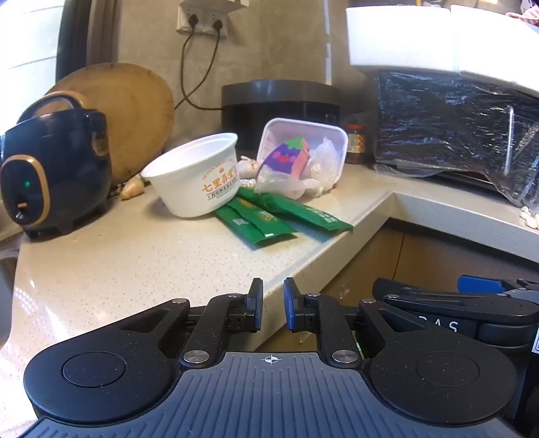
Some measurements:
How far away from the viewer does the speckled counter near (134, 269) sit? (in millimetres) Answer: 220 millimetres
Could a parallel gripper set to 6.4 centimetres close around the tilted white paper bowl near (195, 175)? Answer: no
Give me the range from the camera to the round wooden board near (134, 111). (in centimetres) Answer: 48.6 centimetres
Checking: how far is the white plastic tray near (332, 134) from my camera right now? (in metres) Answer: 0.444 metres
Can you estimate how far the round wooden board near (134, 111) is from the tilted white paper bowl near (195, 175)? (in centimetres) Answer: 36.6 centimetres
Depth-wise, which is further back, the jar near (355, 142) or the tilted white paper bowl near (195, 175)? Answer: the jar
